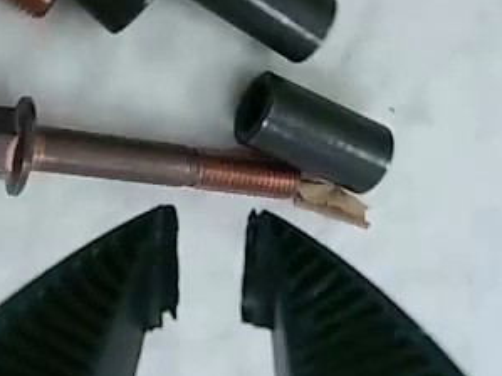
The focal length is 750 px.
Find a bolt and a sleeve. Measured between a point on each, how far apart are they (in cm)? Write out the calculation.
Bolt: pixel (121, 156), depth: about 16.8 cm
Sleeve: pixel (314, 133), depth: about 17.5 cm
Offset in the image plane: about 4.4 cm
Depth offset = 17.5 - 16.8 = 0.7 cm
Distance = sqrt(offset in the image plane^2 + depth offset^2) = sqrt(4.4^2 + 0.7^2) = 4.5 cm
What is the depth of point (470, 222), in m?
0.21
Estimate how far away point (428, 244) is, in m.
0.21
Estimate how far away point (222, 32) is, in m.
0.18
